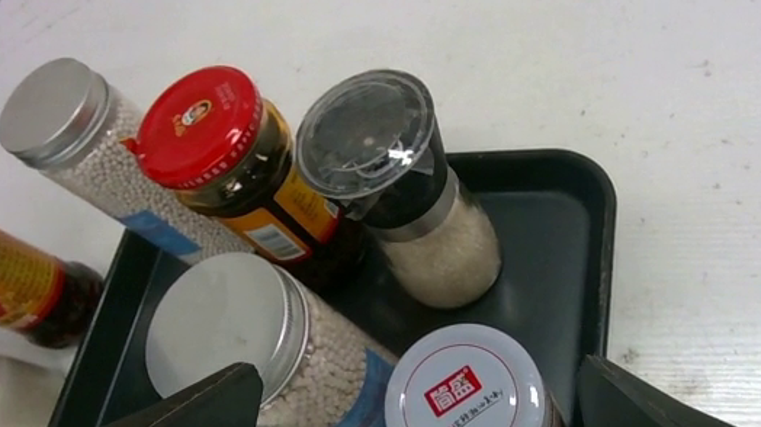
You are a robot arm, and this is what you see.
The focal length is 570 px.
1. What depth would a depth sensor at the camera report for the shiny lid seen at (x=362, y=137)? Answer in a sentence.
The z-distance from the camera to the shiny lid seen at (x=362, y=137) is 9.0 in.
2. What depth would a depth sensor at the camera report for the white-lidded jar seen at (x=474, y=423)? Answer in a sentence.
The z-distance from the camera to the white-lidded jar seen at (x=474, y=423) is 8.2 in.
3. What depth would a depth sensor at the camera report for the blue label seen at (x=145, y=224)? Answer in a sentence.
The z-distance from the camera to the blue label seen at (x=145, y=224) is 13.0 in.
